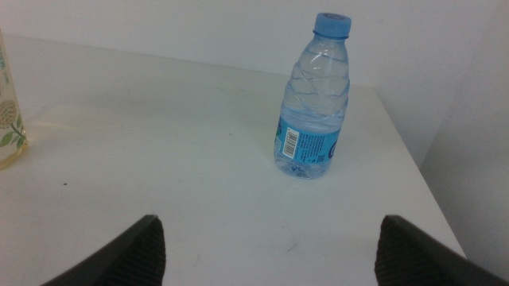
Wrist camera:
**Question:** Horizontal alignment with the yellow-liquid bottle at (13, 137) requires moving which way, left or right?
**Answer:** left

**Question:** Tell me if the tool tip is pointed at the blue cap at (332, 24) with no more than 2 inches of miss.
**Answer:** no

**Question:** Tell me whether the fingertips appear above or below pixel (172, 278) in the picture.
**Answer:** above

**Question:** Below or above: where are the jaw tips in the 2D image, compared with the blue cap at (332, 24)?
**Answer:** below

